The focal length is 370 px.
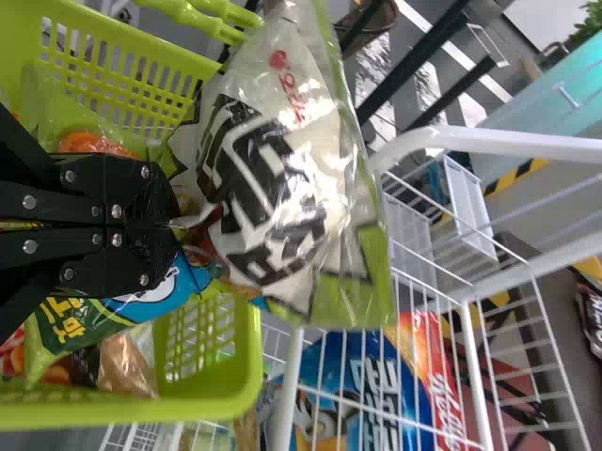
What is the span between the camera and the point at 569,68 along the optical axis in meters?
1.802

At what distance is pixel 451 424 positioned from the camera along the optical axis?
39.4 centimetres

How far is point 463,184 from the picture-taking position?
184.6 cm

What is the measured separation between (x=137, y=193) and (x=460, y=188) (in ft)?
6.132

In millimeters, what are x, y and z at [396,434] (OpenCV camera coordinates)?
(95, 220, 381)

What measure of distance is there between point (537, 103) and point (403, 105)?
1387 millimetres

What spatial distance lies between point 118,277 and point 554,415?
40.71 inches

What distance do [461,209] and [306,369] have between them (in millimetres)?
1449

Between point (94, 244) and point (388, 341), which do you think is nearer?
point (94, 244)

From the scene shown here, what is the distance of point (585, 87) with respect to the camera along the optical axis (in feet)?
5.302

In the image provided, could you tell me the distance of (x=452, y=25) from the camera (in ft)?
5.605

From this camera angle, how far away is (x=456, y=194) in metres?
1.761

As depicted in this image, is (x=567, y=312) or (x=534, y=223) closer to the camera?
(x=567, y=312)

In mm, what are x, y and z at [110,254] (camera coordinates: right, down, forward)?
(-68, 11, 128)

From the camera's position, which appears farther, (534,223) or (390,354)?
(534,223)

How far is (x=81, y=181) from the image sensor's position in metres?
0.115

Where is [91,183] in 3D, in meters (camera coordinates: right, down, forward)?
(-0.069, -0.013, 0.119)

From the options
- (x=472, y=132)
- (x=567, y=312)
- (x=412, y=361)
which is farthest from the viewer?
(x=567, y=312)

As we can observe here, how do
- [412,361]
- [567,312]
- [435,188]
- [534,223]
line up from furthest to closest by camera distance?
1. [435,188]
2. [534,223]
3. [567,312]
4. [412,361]

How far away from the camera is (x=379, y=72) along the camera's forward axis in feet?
10.108

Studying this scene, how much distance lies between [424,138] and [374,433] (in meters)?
0.305

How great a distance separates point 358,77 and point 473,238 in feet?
5.699

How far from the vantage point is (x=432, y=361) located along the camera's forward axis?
0.426 metres
